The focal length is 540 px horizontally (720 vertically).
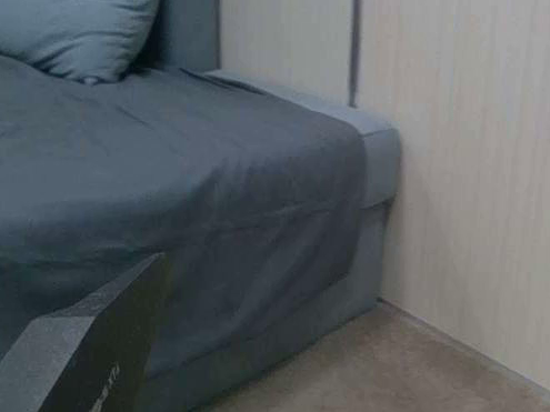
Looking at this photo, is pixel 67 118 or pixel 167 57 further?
pixel 167 57

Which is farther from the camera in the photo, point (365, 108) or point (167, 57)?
point (167, 57)

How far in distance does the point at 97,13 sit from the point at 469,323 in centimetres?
88.4

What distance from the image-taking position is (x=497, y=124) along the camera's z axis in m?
0.823

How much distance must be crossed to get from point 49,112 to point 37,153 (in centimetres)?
18.9

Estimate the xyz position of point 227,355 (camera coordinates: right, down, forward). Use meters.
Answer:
(-0.071, 0.173, 0.835)

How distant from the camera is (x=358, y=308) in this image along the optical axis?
1.055 meters

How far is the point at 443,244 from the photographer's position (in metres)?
0.950

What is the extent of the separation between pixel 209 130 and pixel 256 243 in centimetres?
16.8

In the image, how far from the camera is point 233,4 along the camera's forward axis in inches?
50.32

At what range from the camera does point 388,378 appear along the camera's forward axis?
34.80 inches

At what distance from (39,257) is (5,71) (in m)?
0.659

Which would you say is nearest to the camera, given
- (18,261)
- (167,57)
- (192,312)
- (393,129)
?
(18,261)

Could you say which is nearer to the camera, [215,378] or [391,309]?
[215,378]

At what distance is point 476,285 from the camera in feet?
2.989

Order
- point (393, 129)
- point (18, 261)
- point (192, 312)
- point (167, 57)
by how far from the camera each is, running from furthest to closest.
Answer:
1. point (167, 57)
2. point (393, 129)
3. point (192, 312)
4. point (18, 261)

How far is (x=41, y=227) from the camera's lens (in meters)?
0.586

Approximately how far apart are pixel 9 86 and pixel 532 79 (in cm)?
88.0

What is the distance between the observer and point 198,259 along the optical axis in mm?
711

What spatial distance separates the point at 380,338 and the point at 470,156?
303 millimetres

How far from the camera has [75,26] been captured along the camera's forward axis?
3.920 feet

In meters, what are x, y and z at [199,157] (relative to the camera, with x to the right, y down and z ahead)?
(-0.098, -0.048, 0.750)

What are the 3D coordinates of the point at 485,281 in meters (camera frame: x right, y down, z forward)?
(0.363, 0.098, 0.893)
